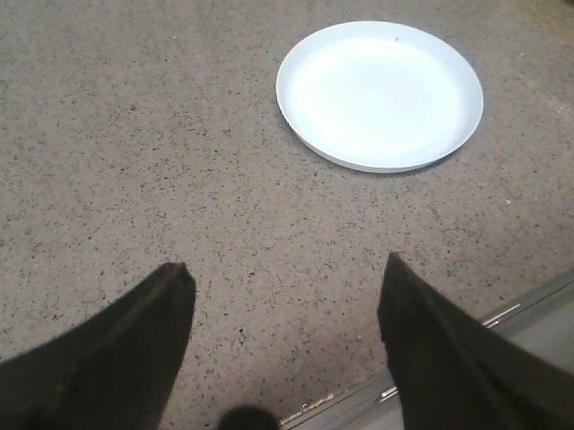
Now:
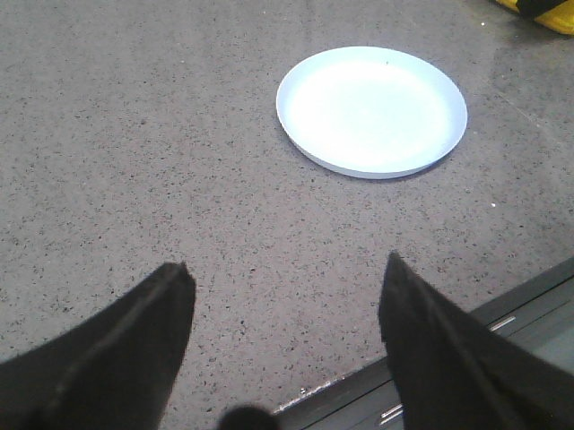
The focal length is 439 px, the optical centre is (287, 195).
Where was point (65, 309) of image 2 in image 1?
[54, 317]
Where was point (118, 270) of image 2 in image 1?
[110, 274]
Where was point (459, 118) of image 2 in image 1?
[474, 104]
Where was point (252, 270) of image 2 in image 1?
[251, 274]
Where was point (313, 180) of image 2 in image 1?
[316, 174]
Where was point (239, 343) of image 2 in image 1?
[238, 353]
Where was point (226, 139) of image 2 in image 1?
[223, 127]
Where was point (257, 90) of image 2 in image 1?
[256, 71]
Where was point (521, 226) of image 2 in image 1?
[537, 225]
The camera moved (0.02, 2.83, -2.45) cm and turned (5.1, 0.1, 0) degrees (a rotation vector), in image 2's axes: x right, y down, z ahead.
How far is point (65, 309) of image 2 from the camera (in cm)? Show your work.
Match in image 1: (54, 317)
Lens distortion: small
With the camera's turn undone = (54, 317) rotated by (-5.1, -0.1, 0) degrees = (46, 360)
Disparity in y = 360 - 309 = 51 px
Pixels from centre = 360 - 195 = 165 px
Depth = (focal length · move down - pixels from centre · move ahead) / disparity = (439 · 2.83 - 165 · (-2.45)) / 51 = (1242.37 - (-404.25)) / 51 = 1646.62 / 51 = 32.3 cm
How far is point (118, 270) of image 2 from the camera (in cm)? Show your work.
Match in image 1: (110, 274)
Lens distortion: small
With the camera's turn undone = (110, 274) rotated by (-5.1, -0.1, 0) degrees = (105, 315)
Disparity in y = 315 - 270 = 45 px
Pixels from centre = 315 - 195 = 120 px
Depth = (focal length · move down - pixels from centre · move ahead) / disparity = (439 · 2.83 - 120 · (-2.45)) / 45 = (1242.37 - (-294)) / 45 = 1536.37 / 45 = 34.1 cm
